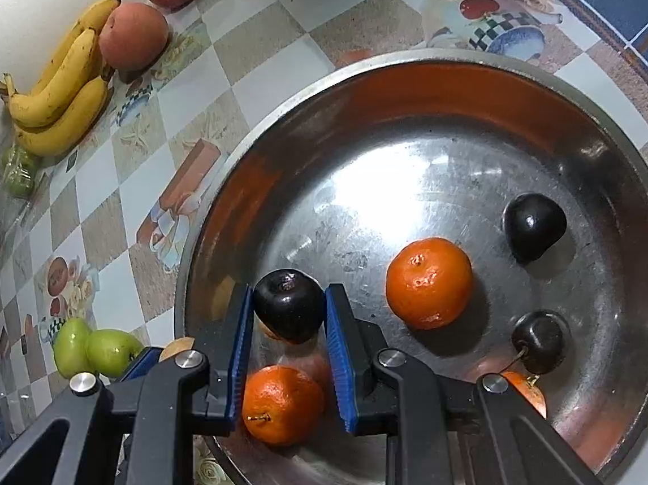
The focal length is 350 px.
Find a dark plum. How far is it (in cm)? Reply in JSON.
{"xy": [289, 306], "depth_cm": 11.1}
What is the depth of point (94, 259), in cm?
27.3
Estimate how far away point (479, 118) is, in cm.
14.3
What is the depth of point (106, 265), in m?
0.26
